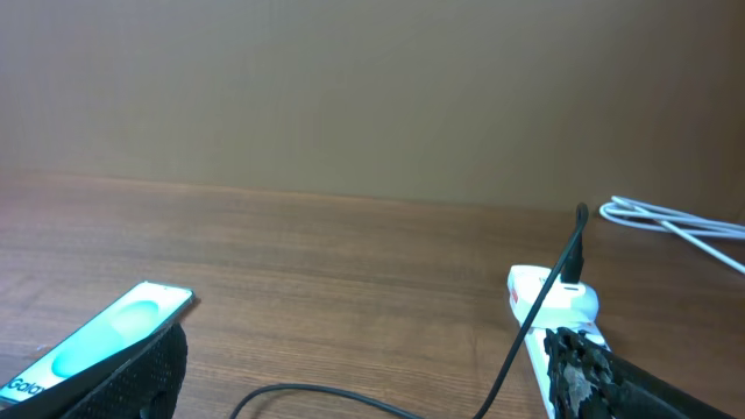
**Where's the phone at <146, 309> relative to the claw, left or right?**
Pretty sure it's left.

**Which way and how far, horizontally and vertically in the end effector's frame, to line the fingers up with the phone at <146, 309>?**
It's 0.216 m to the left and 0.166 m down.

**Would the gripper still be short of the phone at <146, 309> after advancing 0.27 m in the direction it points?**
no

